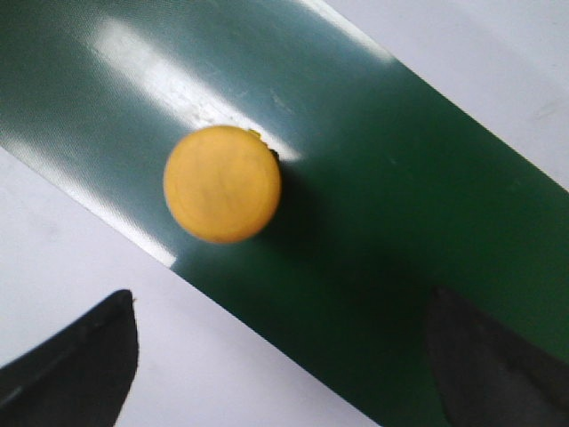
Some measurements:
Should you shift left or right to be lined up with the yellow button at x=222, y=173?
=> left
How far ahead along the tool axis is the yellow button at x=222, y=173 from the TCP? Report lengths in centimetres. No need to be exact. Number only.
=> 3
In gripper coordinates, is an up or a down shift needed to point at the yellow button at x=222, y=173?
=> up
